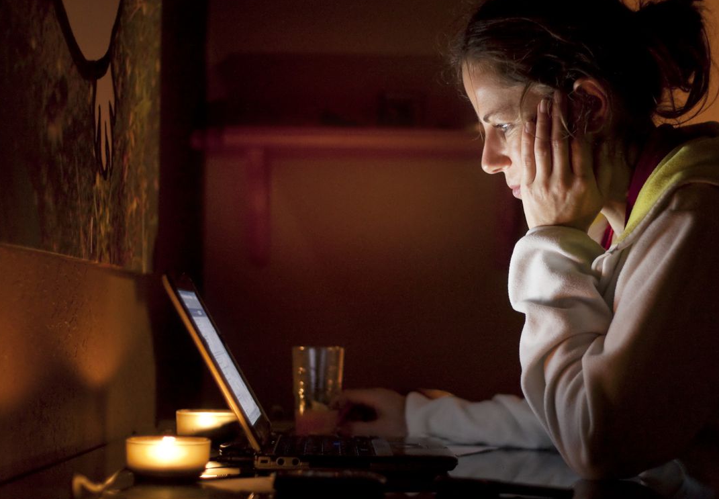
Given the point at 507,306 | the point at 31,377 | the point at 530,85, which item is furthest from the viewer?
the point at 507,306

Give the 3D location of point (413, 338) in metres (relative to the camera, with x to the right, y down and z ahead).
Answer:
(0.14, 0.23, 2.01)

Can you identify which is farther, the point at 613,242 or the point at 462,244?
the point at 462,244

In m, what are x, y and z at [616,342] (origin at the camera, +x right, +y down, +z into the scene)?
(0.29, 0.10, 0.84)

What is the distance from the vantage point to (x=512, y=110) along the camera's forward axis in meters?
1.16

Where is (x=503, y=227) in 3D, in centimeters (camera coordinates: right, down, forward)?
(38, -6, 202)

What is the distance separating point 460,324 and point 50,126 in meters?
1.28

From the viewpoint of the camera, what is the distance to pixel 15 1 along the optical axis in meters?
0.84

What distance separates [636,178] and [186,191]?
1.14 metres

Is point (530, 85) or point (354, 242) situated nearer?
point (530, 85)

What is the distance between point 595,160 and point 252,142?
1049mm

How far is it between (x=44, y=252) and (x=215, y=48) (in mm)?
1271

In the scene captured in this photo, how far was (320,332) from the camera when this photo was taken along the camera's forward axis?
6.62 feet

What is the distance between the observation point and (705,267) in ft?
2.74

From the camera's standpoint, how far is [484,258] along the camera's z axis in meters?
2.03

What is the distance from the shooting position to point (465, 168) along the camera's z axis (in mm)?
2044

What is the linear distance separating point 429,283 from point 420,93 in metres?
0.50

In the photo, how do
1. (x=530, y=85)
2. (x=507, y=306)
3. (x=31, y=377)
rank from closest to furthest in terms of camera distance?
(x=31, y=377) → (x=530, y=85) → (x=507, y=306)

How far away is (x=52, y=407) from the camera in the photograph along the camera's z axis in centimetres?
97

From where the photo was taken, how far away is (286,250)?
204cm

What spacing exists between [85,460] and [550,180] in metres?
0.74

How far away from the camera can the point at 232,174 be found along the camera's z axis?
81.6 inches
